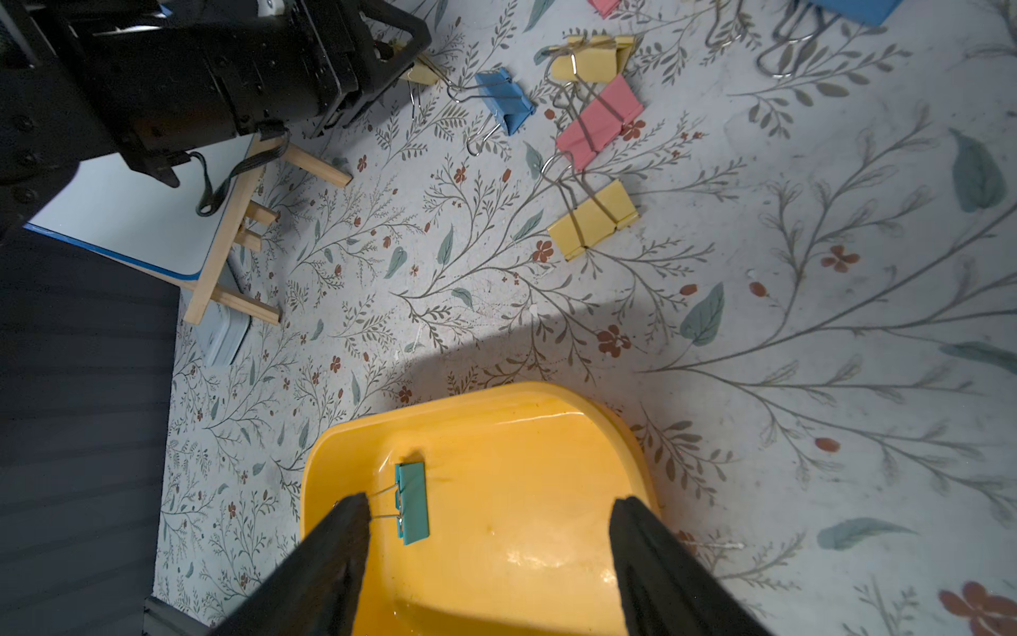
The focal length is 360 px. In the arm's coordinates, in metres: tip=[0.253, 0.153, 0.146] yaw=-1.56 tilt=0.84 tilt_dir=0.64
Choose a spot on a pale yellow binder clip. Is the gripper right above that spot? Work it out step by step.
Pale yellow binder clip: pixel (595, 217)
Spot straight below the gripper: (625, 445)
Error right in the image ~ -0.006 m
Error up in the image ~ 0.127 m
Image right, in the arm's axes = (cos(yaw), sin(yaw)) = (cos(-1.56), sin(-1.56)) = (0.011, -1.000)
Image up, in the arm's axes = (-sin(yaw), cos(yaw)) = (1.000, 0.011)
Move = error right * image right + error up * image up = -0.006 * (0.011, -1.000) + 0.127 * (1.000, 0.011) = (0.127, 0.007) m
Goal = tip + move = (0.253, 0.153) + (0.127, 0.007) = (0.380, 0.160) m
Distance to move = sqrt(0.127**2 + 0.007**2) = 0.127 m
Lined up (within 0.02 m)? 0.127 >= 0.02, so no
